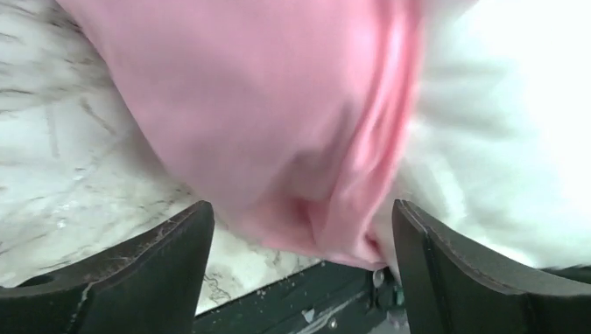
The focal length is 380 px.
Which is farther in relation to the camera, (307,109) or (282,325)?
(282,325)

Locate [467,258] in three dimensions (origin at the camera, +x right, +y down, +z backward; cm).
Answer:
(4.0, 2.1, -8.5)

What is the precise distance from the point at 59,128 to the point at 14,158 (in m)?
0.025

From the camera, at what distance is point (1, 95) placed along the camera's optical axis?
18.8 centimetres

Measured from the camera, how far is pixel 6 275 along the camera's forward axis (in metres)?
0.198

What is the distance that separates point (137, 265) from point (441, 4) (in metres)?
0.137

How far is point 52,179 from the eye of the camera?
0.681ft

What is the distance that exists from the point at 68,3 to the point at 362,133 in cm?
14.3

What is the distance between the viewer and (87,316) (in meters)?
0.070

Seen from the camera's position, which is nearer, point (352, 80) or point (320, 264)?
point (352, 80)

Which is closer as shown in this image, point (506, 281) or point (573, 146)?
point (506, 281)

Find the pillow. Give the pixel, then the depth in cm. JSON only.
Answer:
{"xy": [544, 121], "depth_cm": 16.5}

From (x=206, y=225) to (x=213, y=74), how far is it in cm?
6.4

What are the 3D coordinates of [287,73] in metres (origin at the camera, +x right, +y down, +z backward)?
(-0.003, -0.037, -0.152)

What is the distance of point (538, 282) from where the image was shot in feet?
0.217

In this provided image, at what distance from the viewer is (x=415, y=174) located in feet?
0.595

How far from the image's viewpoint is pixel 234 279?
1.023 ft

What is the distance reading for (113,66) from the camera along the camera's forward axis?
18.2cm

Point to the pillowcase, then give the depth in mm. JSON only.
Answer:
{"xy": [255, 78], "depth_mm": 157}
